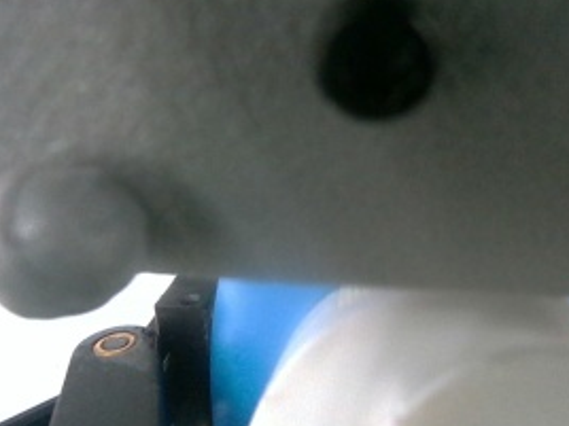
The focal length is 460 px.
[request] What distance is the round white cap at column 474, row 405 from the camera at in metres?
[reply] 0.056 meters
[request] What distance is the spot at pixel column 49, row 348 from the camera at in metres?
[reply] 0.313 meters
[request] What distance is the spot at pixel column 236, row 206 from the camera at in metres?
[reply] 0.056 meters
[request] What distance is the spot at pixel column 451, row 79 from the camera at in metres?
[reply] 0.046 meters
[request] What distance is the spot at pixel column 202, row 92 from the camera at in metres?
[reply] 0.051 meters
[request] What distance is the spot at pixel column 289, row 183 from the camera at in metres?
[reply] 0.054 meters
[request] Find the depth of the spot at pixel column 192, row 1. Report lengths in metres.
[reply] 0.046 meters
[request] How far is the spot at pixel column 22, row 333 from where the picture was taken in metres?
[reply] 0.312 meters
